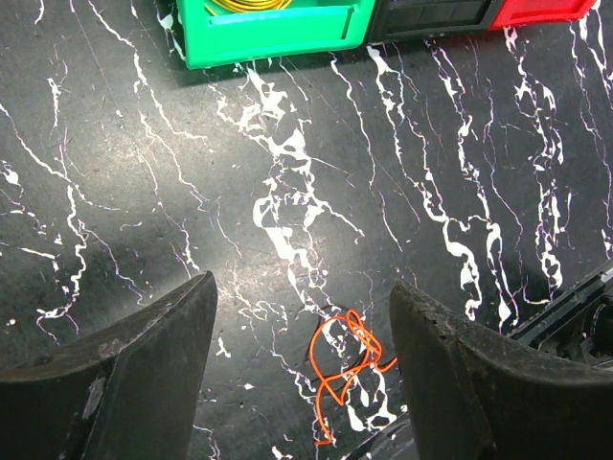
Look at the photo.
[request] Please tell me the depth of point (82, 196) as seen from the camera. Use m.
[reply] ~0.245 meters.
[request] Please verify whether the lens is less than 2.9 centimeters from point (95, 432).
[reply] No.
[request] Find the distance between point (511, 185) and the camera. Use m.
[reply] ~0.389 meters.
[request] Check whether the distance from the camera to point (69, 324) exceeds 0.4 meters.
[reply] No.
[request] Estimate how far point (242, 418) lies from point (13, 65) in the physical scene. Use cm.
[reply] ~26.2 centimeters.
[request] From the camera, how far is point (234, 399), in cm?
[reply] ~28.8 centimeters.
